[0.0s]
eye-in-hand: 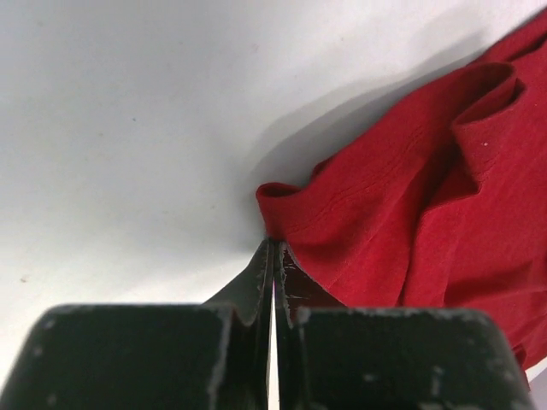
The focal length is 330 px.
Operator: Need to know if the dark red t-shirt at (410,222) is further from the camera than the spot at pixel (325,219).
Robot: Yes
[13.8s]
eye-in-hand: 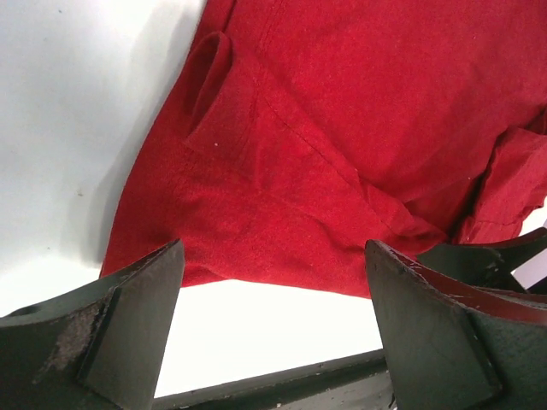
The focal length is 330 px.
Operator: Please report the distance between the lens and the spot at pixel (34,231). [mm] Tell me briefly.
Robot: It's about 131 millimetres away.
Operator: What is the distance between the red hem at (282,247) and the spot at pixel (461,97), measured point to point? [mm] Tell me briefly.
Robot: I'd say 205 millimetres.
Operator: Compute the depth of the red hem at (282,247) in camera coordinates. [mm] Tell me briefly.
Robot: Somewhere near 206 millimetres.
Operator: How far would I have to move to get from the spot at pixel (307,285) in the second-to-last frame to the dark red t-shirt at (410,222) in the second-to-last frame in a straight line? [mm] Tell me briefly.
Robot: It comes to 108 millimetres.
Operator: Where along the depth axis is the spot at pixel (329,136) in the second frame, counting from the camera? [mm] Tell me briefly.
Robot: It's roughly 203 millimetres from the lens.
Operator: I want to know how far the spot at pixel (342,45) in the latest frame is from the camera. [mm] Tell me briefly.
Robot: Around 182 millimetres.
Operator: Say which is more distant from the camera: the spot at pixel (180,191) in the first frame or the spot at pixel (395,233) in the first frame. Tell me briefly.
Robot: That's the spot at pixel (395,233) in the first frame.
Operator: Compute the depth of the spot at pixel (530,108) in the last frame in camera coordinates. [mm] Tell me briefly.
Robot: It's roughly 372 millimetres from the lens.
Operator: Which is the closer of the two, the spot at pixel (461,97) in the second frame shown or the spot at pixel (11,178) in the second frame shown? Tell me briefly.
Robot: Going with the spot at pixel (11,178) in the second frame shown.
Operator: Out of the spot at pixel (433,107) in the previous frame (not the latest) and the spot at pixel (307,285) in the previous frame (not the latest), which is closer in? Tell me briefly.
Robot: The spot at pixel (307,285) in the previous frame (not the latest), I think.
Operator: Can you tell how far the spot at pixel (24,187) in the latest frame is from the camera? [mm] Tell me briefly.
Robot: I'd say 123 millimetres.
